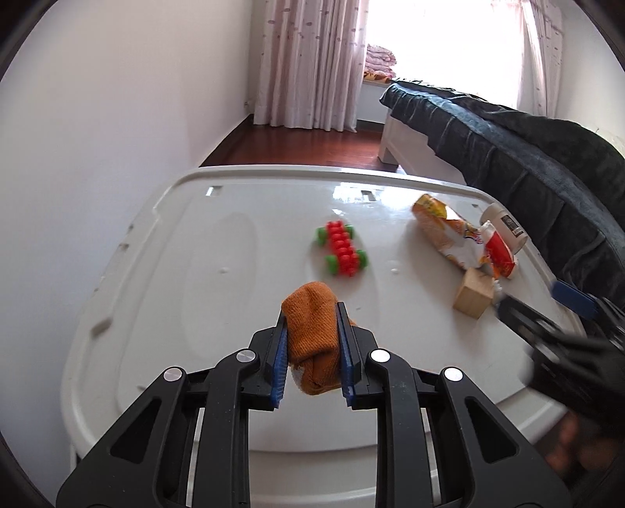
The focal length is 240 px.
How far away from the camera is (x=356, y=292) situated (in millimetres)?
220

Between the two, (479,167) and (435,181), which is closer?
(435,181)

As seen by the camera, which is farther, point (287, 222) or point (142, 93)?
point (142, 93)

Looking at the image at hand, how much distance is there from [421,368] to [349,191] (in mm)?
259

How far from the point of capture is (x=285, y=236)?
26.4 centimetres

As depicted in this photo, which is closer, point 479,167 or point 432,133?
point 479,167

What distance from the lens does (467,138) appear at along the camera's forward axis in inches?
19.72

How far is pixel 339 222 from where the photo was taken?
260 millimetres

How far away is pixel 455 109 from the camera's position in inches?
22.30

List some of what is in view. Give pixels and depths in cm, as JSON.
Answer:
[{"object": "white bin lid", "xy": [195, 274], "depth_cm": 21.4}, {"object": "orange sock", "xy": [313, 332], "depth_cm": 9.3}]

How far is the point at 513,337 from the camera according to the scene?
18.3cm

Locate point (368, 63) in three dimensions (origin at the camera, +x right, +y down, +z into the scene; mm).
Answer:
(436, -1527, 1442)

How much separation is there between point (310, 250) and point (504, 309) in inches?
7.48

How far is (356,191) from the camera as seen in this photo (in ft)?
1.131

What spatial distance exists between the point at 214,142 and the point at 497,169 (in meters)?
1.224

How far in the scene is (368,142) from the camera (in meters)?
1.589

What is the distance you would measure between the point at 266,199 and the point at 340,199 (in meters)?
0.101

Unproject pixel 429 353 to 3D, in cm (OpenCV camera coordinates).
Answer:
(9.8, 8.5, 17.6)
